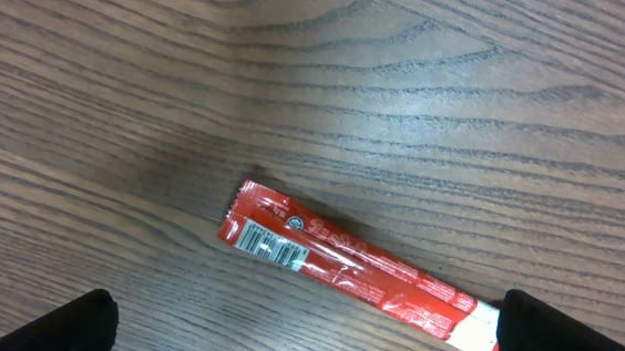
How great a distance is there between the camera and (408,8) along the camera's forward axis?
0.533 feet

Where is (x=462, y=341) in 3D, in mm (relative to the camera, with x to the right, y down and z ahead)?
(75, 83, 180)

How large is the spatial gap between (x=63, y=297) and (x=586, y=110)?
0.274 metres

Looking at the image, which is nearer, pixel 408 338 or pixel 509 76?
pixel 509 76

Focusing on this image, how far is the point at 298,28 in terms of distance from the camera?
16.2 centimetres

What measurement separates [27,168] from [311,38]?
15.0 centimetres

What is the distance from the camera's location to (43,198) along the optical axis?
171mm

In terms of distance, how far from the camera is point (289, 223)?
0.167m

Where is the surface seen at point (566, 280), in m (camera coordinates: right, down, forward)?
(0.130, 0.054, 0.186)

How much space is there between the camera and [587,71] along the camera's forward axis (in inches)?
6.66

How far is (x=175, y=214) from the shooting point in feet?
0.572

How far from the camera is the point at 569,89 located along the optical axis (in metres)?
0.170

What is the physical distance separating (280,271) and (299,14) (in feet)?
0.401

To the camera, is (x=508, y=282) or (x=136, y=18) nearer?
(x=136, y=18)

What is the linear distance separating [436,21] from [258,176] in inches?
4.22

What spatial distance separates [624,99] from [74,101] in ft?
0.842

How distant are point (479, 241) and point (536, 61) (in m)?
0.089

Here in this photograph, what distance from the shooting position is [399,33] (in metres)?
0.164

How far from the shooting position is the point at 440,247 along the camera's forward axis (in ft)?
0.593

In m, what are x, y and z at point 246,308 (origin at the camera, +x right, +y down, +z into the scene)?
(-0.034, 0.069, 0.183)
